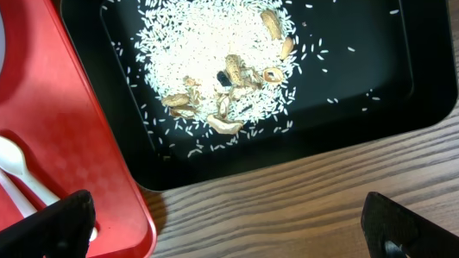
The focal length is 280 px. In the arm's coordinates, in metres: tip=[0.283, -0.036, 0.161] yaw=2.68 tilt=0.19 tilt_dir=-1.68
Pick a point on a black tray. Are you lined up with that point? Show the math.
Black tray: at (403, 59)
Going straight down, the gripper lands at: (241, 96)
Offset right in the picture ≈ 0.136 m
Offset up in the picture ≈ 0.035 m
Picture right, in the arm's axes = (cos(yaw), sin(yaw)) = (cos(2.68), sin(2.68)) = (-0.895, 0.445)
Picture up, in the arm's axes = (-sin(yaw), cos(yaw)) = (-0.445, -0.895)
Move = offset right × picture right + offset up × picture up = 0.136 × (-0.895, 0.445) + 0.035 × (-0.445, -0.895) = (-0.137, 0.029) m
Goal = tip + move = (0.283, -0.036) + (-0.137, 0.029) = (0.146, -0.007) m
Distance to move = √((-0.137)² + 0.029²) = 0.140 m
Lined up (within 0.02 m)? 0.140 ≥ 0.02, so no
